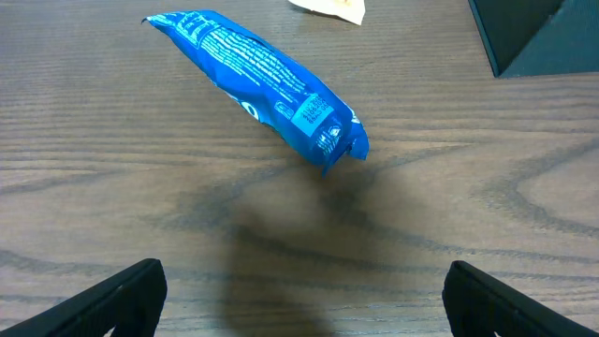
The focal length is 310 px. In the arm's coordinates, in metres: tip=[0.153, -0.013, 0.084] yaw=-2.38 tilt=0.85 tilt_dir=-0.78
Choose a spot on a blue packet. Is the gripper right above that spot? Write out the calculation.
Blue packet: pixel (273, 87)
Going straight down, the gripper lands at: (304, 285)
Offset right in the image: about -0.019 m
Offset up in the image: about 0.115 m
Image right, in the arm's axes = (cos(yaw), sin(yaw)) = (cos(-2.38), sin(-2.38)) = (-0.724, -0.690)
Image up, in the arm's axes = (-sin(yaw), cos(yaw)) = (0.690, -0.724)
Move = offset right * image right + offset up * image up = -0.019 * (-0.724, -0.690) + 0.115 * (0.690, -0.724) = (0.093, -0.070) m
New position = tip + move = (0.153, -0.013) + (0.093, -0.070) = (0.246, -0.083) m
Distance to move = sqrt(0.093^2 + (-0.070)^2) = 0.116 m
Lined up (within 0.02 m)? 0.116 >= 0.02, so no
